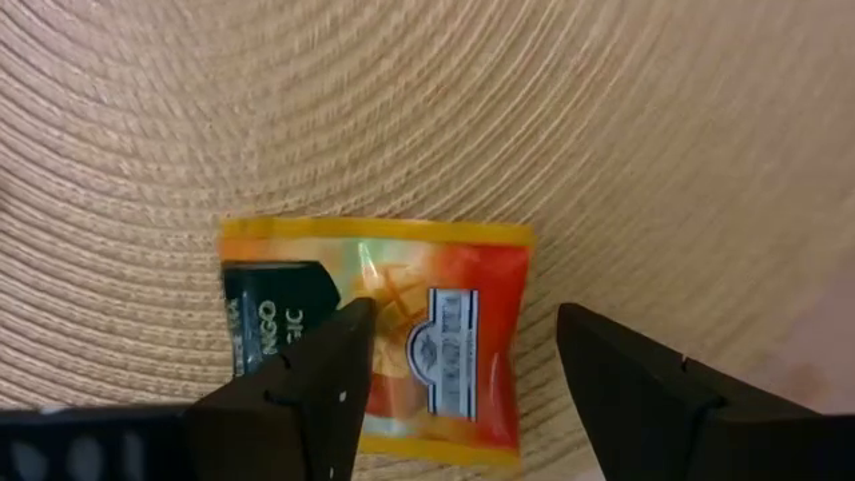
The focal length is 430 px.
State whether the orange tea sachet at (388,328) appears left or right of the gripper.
Easy: left.

